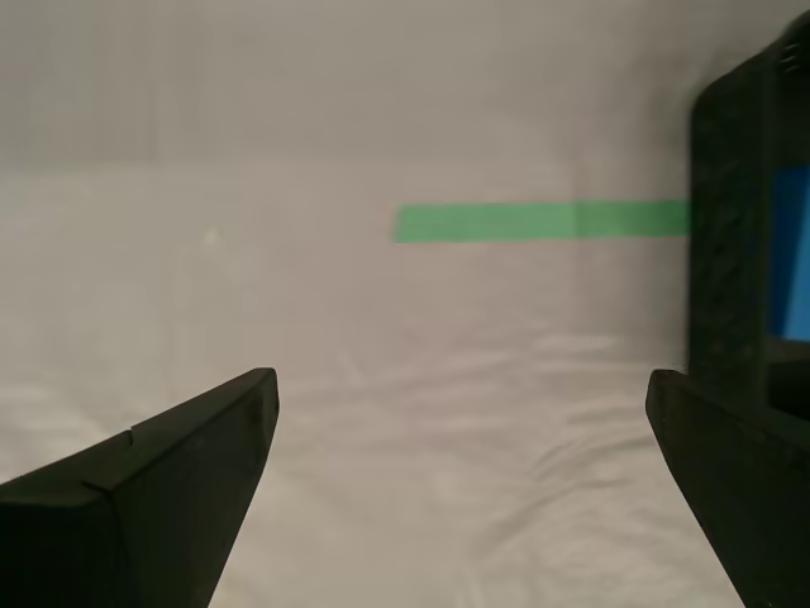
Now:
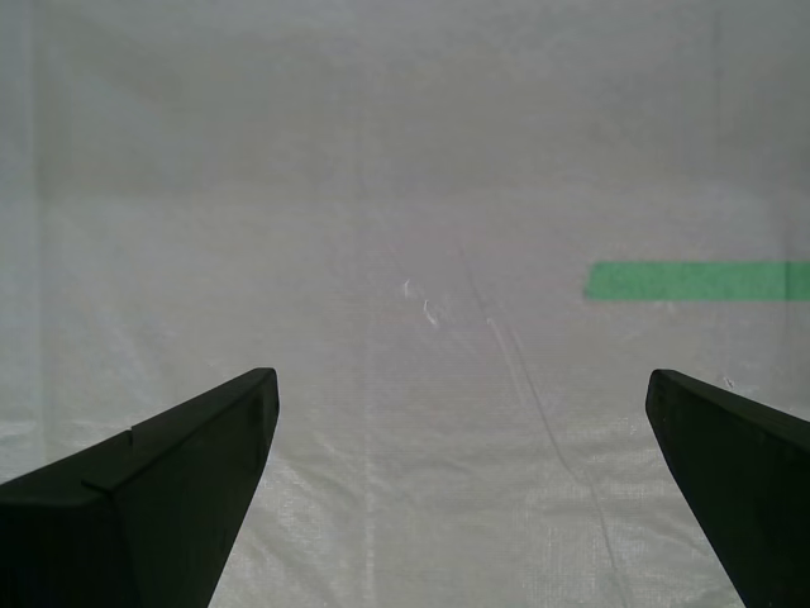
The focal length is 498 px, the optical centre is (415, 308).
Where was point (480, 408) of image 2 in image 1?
[294, 358]
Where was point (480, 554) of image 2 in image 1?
[304, 500]
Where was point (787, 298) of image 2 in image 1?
[579, 235]
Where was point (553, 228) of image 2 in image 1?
[357, 173]
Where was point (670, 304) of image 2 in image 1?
[473, 245]
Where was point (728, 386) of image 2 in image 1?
[529, 321]
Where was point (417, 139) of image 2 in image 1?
[209, 82]
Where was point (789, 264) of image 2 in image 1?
[579, 203]
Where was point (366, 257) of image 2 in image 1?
[163, 209]
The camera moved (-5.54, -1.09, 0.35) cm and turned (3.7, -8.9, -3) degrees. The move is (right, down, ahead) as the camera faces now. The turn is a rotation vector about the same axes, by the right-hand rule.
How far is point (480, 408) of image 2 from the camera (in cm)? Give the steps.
Same point in image 1: (294, 358)
Lens distortion: small
Corrected for the turn = (294, 358) rotated by (-3.7, 8.9, 3) degrees = (370, 385)
Disparity in x = 370 - 480 = -110 px
Pixels from centre = 370 - 415 = -45 px
Depth = (focal length * move right - pixels from centre * move ahead) / disparity = (498 * (-5.54) - (-45) * 0.35) / (-110) = (-2758.92 - (-15.75)) / (-110) = -2743.17 / (-110) = 24.9 cm
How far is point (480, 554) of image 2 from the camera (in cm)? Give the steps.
Same point in image 1: (304, 500)
Lens distortion: small
Corrected for the turn = (304, 500) rotated by (-3.7, 8.9, 3) degrees = (371, 529)
Disparity in x = 371 - 480 = -109 px
Pixels from centre = 371 - 415 = -44 px
Depth = (focal length * move right - pixels from centre * move ahead) / disparity = (498 * (-5.54) - (-44) * 0.35) / (-109) = (-2758.92 - (-15.4)) / (-109) = -2743.52 / (-109) = 25.2 cm
